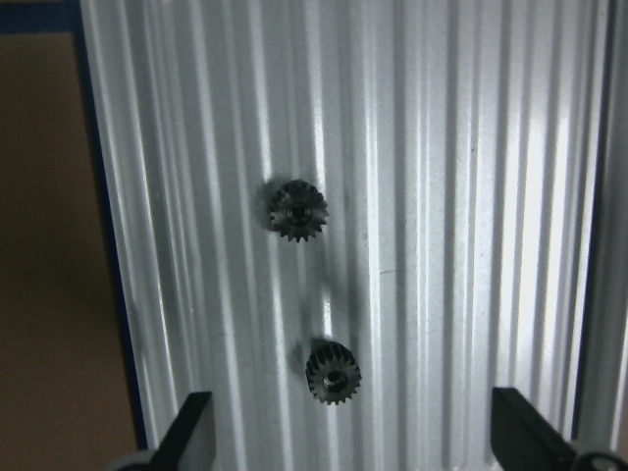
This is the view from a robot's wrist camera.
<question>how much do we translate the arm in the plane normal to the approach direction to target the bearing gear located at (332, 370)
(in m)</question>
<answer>Move 0.005 m left and 0.000 m up to align with the bearing gear located at (332, 370).</answer>
